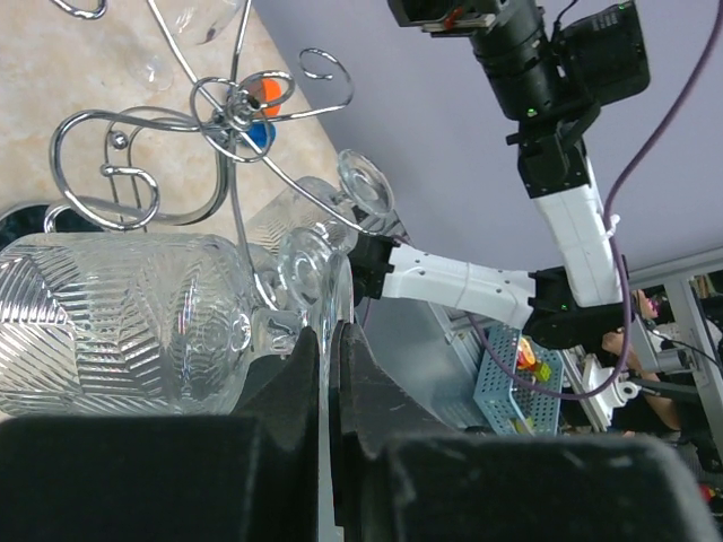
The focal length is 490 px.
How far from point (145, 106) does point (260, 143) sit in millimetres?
177

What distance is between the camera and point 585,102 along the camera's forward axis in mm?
431

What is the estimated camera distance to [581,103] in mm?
432

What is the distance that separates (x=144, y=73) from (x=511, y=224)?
0.650m

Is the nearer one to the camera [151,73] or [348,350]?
[348,350]

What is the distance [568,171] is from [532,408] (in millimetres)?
697

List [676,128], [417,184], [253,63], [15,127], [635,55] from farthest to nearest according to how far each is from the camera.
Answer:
[417,184], [253,63], [676,128], [15,127], [635,55]

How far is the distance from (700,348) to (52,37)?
42.93 inches

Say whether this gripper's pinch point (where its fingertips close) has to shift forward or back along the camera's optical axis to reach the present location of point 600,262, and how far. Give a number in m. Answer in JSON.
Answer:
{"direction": "forward", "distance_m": 0.402}

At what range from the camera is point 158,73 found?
0.657 m

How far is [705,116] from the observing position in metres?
0.688

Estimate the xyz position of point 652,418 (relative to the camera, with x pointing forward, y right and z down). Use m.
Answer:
(1.421, 0.823, 0.418)

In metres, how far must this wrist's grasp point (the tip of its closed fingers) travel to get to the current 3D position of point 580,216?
0.436

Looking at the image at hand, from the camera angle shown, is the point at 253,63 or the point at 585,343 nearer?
the point at 585,343

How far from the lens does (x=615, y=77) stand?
0.411 m

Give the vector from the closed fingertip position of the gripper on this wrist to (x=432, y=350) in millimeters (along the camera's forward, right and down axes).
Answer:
(793, 141, 133)

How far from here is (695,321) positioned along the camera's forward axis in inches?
34.71

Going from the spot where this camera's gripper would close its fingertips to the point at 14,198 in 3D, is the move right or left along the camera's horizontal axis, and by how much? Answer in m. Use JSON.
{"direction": "left", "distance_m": 0.345}

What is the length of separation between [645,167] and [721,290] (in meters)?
0.300

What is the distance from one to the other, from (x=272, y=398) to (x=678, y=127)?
802 mm

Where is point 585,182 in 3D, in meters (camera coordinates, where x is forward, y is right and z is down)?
(0.479, 0.214, -0.085)

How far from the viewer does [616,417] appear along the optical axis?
4.842 feet

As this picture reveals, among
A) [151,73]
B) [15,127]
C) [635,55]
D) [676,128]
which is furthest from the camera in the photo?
[676,128]

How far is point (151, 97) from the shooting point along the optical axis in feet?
2.092

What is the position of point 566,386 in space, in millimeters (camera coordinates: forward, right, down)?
(1301, 533, 303)

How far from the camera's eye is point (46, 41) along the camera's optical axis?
0.548 meters

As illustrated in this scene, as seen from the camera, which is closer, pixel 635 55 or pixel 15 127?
pixel 635 55
